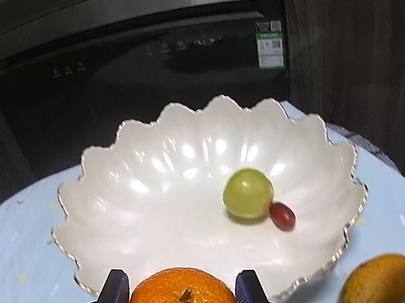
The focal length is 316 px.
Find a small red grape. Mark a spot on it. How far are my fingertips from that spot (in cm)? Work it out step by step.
Where the fingertips would meet: pixel (181, 280), depth ≈ 13.1 cm
Small red grape: pixel (282, 217), depth ≈ 28.5 cm
Ahead = object depth - fingertip depth = 28.5 - 13.1 = 15.4 cm
Right of the fingertips ≈ 9.4 cm
Down from the fingertips ≈ -1.8 cm
Total distance = √(ahead² + right² + down²) = √(15.4² + 9.4² + (-1.8)²) = 18.1 cm
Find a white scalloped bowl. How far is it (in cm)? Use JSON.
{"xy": [134, 202], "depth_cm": 34.8}
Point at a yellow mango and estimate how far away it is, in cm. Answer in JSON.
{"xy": [374, 293], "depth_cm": 19.4}
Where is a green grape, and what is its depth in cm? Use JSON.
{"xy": [247, 193], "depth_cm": 28.3}
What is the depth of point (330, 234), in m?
0.239
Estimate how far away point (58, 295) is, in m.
0.285
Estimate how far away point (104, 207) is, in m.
0.330
